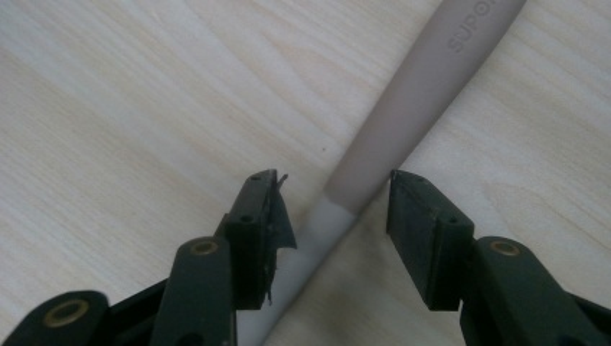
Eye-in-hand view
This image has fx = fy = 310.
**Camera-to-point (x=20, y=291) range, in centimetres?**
12.8 cm

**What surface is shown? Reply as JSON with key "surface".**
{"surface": "light wood-grain surface"}

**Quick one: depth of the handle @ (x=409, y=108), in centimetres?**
11.0 cm

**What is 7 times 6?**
It's 42.

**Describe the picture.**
A black two-fingered gripper is positioned around a long greyish handle with a lighter section, lying on a pale wood-grain surface.

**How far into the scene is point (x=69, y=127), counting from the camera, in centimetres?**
12.8 cm

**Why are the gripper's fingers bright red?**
They aren't red; they're black.

